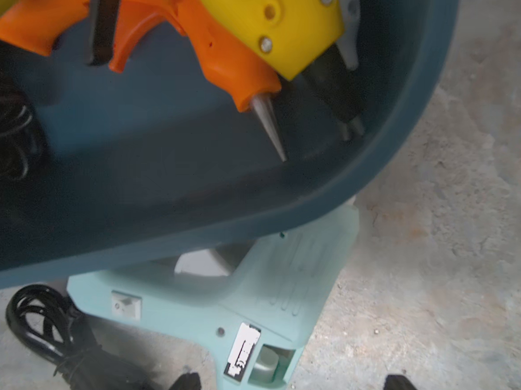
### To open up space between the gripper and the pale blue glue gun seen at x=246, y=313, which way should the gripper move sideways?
right

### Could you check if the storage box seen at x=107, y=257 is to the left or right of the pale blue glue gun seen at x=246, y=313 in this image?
left

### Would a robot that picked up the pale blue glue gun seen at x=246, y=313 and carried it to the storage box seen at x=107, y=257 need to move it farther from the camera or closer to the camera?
closer

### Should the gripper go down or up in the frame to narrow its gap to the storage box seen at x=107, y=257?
up

